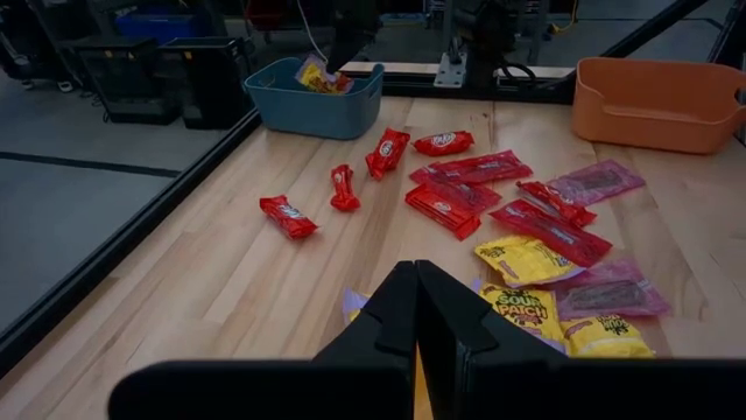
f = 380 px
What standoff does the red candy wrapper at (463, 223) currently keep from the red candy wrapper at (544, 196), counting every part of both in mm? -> about 76 millimeters
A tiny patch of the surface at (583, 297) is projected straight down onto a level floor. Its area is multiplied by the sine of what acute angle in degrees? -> about 88 deg
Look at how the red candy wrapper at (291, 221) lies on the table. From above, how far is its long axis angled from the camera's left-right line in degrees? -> about 51 deg
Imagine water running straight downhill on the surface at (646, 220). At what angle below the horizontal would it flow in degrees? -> about 0 deg
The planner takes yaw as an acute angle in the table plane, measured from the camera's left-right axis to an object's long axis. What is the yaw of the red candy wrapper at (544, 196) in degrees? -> about 50 deg
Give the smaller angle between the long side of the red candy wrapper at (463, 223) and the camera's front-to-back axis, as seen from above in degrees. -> about 39 deg
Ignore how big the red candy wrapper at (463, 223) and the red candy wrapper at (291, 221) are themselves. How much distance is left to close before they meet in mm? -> about 113 millimeters
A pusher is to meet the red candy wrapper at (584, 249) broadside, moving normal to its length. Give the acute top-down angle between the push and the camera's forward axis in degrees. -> about 48 deg
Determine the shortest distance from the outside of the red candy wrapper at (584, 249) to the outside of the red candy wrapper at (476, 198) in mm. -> about 15 millimeters
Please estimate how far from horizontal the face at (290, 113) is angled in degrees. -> about 83 deg
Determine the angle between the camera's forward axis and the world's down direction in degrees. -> about 51 deg
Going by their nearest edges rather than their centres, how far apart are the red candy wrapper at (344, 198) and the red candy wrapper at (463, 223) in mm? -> about 56 millimeters
